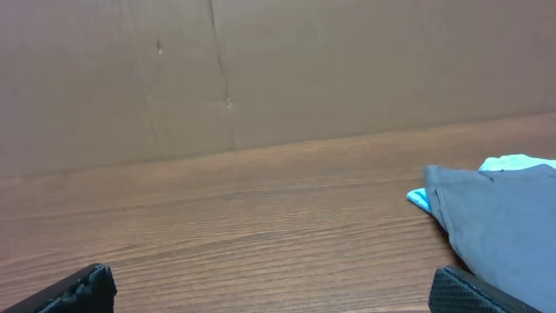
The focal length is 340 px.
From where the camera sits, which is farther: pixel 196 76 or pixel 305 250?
pixel 196 76

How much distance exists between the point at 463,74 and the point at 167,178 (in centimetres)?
53.1

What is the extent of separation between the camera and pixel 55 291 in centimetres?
7.2

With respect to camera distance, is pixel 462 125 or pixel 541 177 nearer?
pixel 541 177

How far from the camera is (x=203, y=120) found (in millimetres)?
623

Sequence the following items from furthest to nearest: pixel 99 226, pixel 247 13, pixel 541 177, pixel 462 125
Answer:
pixel 462 125 > pixel 247 13 > pixel 99 226 > pixel 541 177

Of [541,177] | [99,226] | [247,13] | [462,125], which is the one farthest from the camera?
[462,125]

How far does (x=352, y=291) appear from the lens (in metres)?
0.316

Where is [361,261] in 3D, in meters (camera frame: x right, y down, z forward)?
(0.085, 0.107, 0.347)

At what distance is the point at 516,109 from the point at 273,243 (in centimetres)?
50.7

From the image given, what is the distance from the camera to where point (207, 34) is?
1.832 feet

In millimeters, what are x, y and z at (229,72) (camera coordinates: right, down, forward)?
(-84, -144, 585)

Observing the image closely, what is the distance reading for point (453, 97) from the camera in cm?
59.7

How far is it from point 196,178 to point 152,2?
0.290m

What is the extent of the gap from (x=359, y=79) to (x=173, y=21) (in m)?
0.324

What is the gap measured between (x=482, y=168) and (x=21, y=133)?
78.6 centimetres

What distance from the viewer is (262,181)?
0.524 meters

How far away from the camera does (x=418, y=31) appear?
55.3 cm

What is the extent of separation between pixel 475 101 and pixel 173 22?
531mm

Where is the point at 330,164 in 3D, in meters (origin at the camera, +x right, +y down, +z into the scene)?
(0.082, 0.013, 0.543)

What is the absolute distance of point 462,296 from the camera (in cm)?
8.1

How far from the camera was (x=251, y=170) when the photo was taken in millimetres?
562
